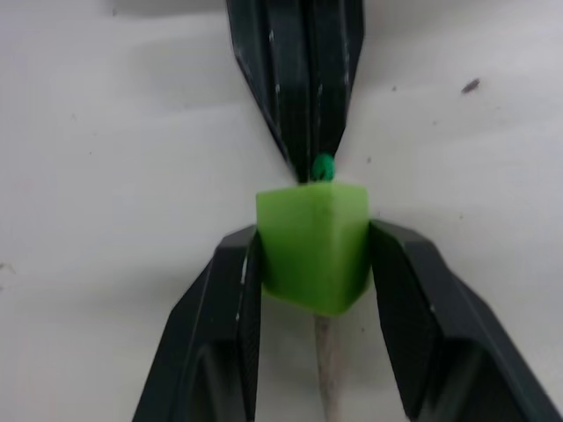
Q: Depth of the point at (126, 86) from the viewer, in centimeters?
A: 11.4 centimeters.
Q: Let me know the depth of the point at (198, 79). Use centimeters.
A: 11.3 centimeters.
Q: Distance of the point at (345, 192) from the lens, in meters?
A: 0.086 meters.
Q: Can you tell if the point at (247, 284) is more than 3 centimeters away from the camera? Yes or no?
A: Yes.
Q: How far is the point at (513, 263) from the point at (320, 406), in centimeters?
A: 7.0 centimeters.
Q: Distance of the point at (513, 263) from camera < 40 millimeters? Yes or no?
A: No.
